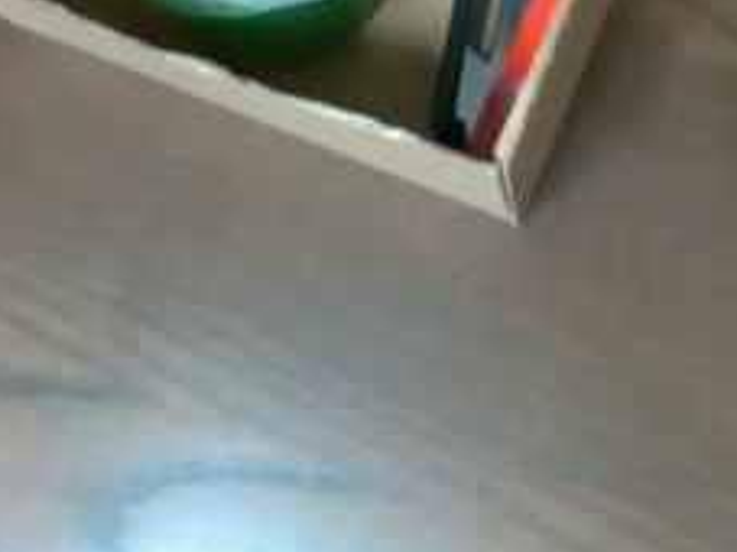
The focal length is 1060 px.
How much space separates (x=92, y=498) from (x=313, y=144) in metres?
0.141

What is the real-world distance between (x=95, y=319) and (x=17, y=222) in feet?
0.143

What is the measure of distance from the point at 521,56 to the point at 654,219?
0.071 meters

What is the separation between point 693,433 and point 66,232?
0.225 m

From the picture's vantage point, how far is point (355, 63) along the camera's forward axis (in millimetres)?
371

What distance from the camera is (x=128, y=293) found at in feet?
1.240

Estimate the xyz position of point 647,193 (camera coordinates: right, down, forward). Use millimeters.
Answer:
(96, -28, 351)

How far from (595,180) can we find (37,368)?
20.1 cm

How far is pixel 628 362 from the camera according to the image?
1.135 feet

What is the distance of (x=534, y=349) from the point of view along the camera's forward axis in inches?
13.86

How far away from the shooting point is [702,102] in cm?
35.1

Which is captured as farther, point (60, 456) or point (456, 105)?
point (60, 456)

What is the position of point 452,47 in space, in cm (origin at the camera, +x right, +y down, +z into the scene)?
(2.9, -7.5, 35.1)

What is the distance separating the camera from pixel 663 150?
351 millimetres

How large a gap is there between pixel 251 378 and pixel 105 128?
10.1 centimetres

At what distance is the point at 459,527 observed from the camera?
350 millimetres

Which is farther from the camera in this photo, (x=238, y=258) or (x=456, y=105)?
(x=238, y=258)

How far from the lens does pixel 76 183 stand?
38.5 centimetres

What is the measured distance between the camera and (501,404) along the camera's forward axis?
13.86 inches

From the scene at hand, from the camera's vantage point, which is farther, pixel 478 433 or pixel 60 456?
pixel 60 456

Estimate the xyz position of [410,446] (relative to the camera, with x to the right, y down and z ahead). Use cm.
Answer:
(1.5, 5.7, 35.6)
